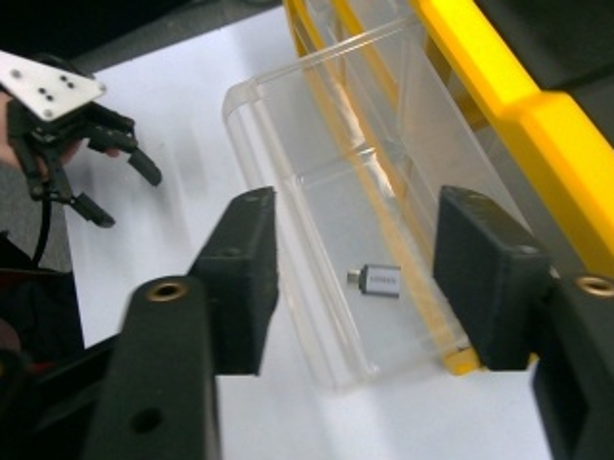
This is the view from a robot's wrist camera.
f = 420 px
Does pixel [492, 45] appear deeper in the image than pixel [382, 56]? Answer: no
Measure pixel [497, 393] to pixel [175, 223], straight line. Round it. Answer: The distance from pixel [497, 393] to pixel [175, 223] is 15in.
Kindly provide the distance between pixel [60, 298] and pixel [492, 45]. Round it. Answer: The actual distance between pixel [60, 298] and pixel [492, 45] is close to 21in.
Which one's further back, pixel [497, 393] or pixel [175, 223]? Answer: Of the two, pixel [497, 393] and pixel [175, 223], the farther is pixel [175, 223].
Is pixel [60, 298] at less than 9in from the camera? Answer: no
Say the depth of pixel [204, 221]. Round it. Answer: Looking through the camera, pixel [204, 221] is about 19in away.
